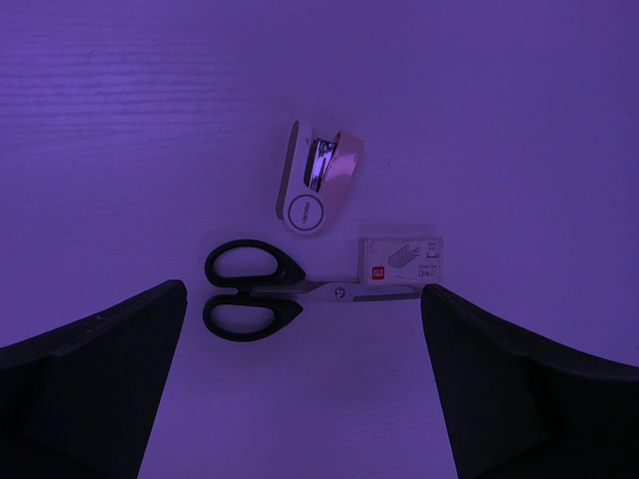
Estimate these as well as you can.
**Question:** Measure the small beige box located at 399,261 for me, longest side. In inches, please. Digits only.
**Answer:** 2.2

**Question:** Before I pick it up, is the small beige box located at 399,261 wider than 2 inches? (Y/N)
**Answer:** N.

